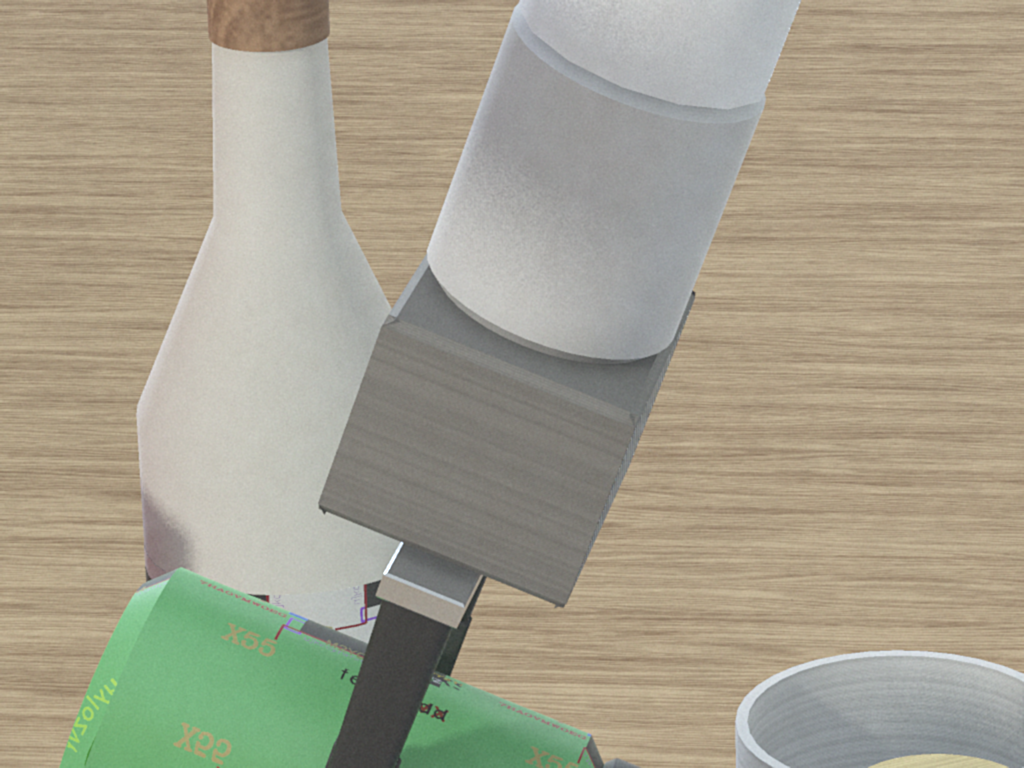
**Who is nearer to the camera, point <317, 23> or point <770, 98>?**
point <317, 23>

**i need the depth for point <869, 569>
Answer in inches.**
147.6 inches

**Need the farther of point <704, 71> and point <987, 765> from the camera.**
point <987, 765>

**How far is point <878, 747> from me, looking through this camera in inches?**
47.8 inches

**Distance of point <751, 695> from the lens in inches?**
46.6 inches

